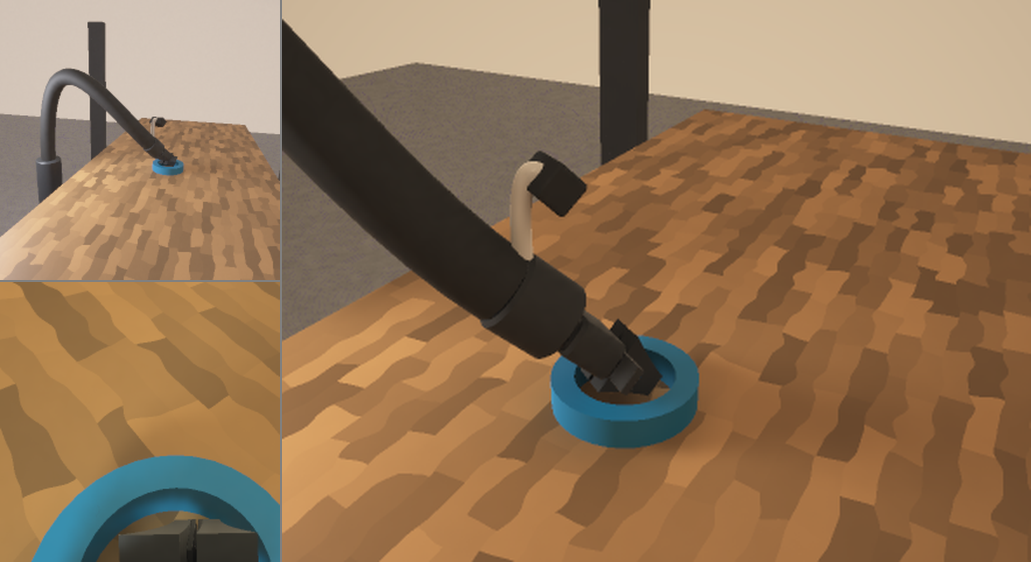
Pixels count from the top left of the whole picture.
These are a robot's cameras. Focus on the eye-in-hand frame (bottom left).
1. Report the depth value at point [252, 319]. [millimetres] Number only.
283
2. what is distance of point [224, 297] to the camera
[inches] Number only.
12.0
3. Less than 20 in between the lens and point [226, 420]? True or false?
true
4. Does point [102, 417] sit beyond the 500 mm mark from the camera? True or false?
false
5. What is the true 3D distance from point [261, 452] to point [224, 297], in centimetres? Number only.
17.5
